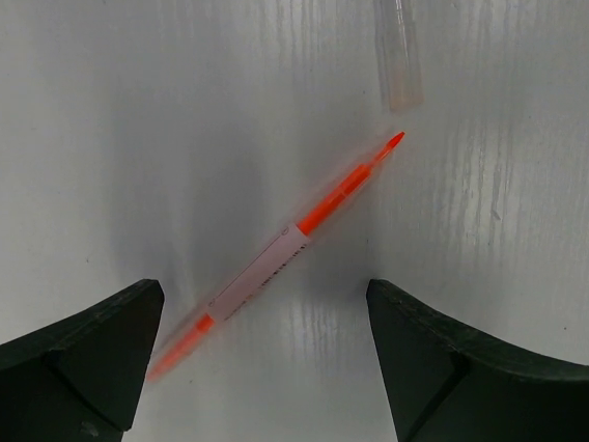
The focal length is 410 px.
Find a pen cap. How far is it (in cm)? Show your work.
Location: (398, 66)
Edge pixels: (377, 49), (416, 45)
Apparent size = √((416 - 377)² + (49 - 45)²) = 39 px
Actual size ≈ 1.2 cm
Depth = focal length · actual size / apparent size = 410 · 1.2 / 39 = 12.6 cm
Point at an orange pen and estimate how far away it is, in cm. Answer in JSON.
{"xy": [292, 240], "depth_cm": 14.4}
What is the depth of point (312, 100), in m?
0.128
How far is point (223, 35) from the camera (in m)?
0.125
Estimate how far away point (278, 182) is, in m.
0.138
